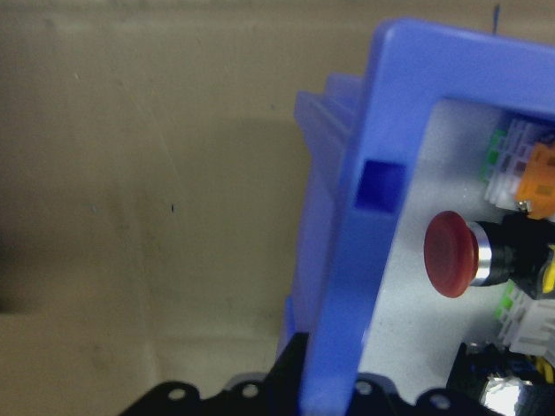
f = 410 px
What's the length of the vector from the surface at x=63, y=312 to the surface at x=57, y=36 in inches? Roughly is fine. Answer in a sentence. The surface at x=57, y=36 lies at a distance from the surface at x=63, y=312 of about 8 in.
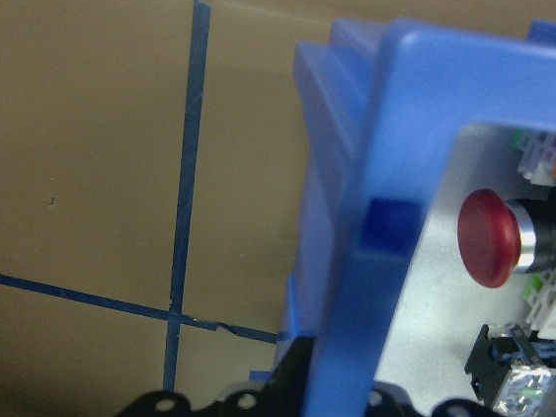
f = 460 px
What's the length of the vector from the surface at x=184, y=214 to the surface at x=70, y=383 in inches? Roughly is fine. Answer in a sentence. The surface at x=70, y=383 lies at a distance from the surface at x=184, y=214 of about 8 in.
